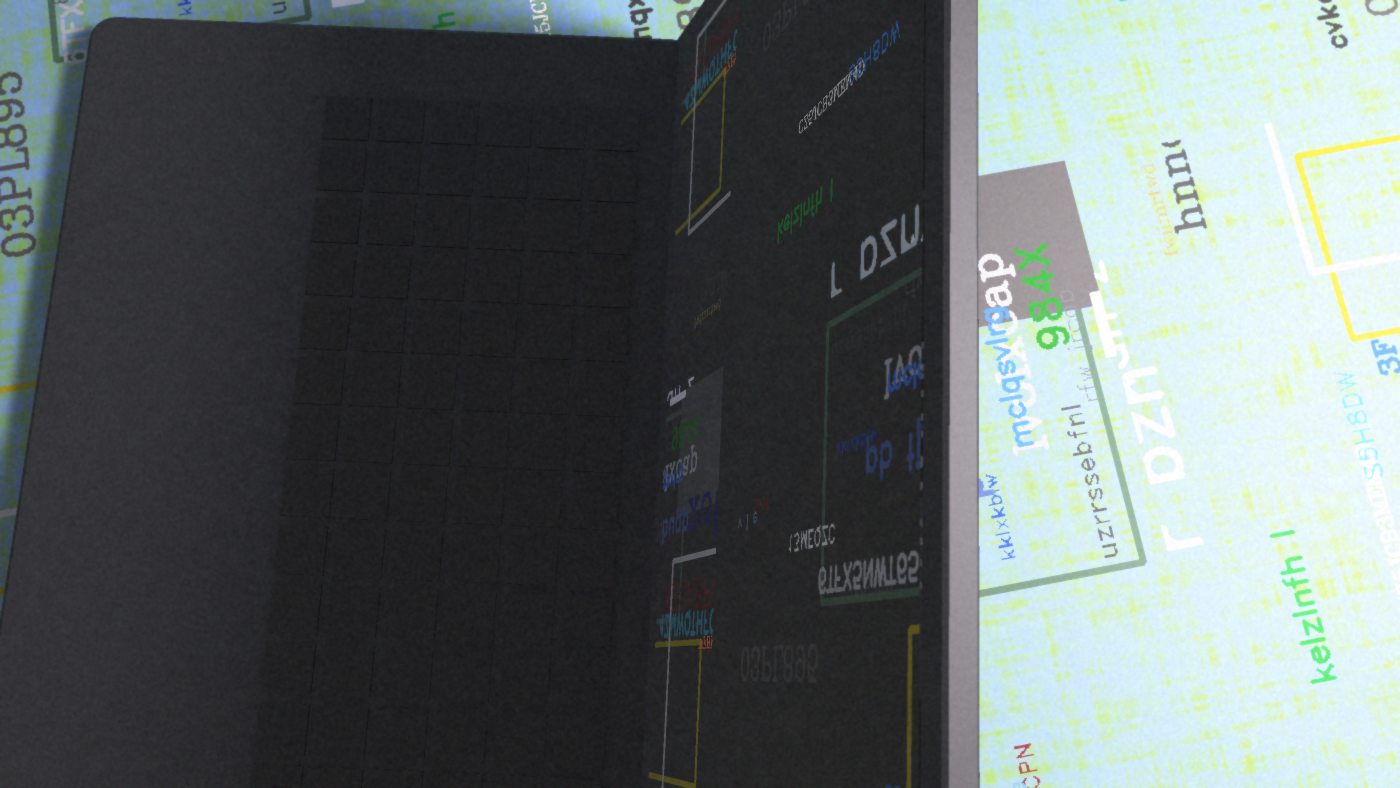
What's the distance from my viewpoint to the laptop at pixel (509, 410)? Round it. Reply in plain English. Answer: Depth: 0.45 m.
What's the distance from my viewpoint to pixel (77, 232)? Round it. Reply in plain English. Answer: Depth: 0.46 m.
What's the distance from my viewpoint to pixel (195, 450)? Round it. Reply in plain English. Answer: Depth: 0.45 m.
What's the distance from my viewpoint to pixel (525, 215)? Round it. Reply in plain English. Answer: Depth: 0.46 m.
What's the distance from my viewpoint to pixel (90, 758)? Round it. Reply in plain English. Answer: Depth: 0.42 m.
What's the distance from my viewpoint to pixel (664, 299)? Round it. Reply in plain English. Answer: Depth: 0.46 m.
